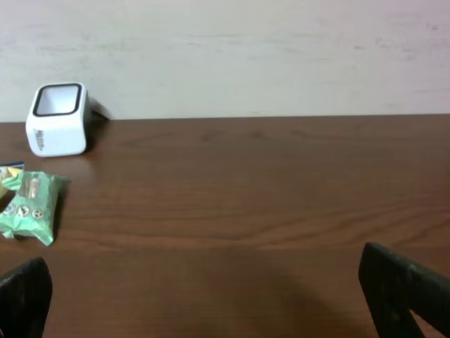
gripper advance to level with the green packet:
19.9 cm.
the green packet offset left or right:
Left by 18.5 cm.
